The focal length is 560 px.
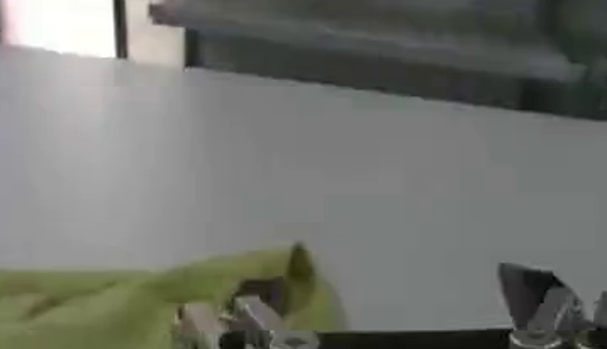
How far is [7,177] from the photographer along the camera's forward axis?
0.414 metres

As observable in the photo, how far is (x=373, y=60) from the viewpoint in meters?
1.483

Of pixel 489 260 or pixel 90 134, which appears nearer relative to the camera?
pixel 489 260

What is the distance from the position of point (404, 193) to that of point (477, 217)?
6.0 centimetres

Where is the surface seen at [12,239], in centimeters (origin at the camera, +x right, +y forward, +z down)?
(-16.6, 35.2, 3.8)

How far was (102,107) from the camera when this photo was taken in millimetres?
533

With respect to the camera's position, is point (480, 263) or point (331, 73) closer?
point (480, 263)

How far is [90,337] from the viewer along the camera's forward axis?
27.1cm

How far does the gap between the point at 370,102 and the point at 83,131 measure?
28.3cm

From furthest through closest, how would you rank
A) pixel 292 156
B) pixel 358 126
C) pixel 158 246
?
pixel 358 126 → pixel 292 156 → pixel 158 246

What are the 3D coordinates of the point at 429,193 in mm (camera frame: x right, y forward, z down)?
(101, 441, 15)

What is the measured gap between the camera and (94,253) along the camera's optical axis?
1.134 feet

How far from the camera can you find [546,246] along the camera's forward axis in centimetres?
38.8

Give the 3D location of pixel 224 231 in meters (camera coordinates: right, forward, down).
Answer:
(-0.049, 0.374, 0.036)

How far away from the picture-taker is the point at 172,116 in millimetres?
527

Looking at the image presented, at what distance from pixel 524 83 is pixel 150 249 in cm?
133.4

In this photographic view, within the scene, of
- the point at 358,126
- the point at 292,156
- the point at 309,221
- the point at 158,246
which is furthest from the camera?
the point at 358,126

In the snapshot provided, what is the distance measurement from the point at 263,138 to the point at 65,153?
154 mm

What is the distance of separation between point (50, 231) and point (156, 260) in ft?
0.229

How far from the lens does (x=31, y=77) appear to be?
58.0 centimetres

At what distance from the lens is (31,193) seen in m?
0.397

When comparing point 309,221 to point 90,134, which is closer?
point 309,221

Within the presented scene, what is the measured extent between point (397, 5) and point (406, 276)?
1.176 metres
